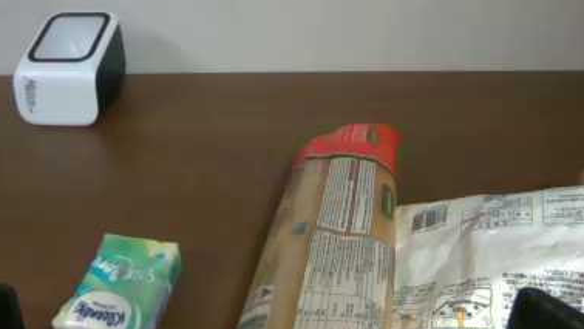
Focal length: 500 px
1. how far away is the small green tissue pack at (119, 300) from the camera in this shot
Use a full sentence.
The camera is separated from the small green tissue pack at (119, 300) by 0.285 m.
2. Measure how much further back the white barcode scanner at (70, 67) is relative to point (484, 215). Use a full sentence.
The white barcode scanner at (70, 67) is more remote from the camera than point (484, 215) by 0.190 m.
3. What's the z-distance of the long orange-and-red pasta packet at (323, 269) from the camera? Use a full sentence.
The long orange-and-red pasta packet at (323, 269) has a depth from the camera of 0.279 m.
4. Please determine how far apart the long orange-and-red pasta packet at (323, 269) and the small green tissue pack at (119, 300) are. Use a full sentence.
The distance from the long orange-and-red pasta packet at (323, 269) to the small green tissue pack at (119, 300) is 0.117 m.
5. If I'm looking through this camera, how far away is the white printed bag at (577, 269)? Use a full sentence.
The distance from the camera to the white printed bag at (577, 269) is 0.249 m.
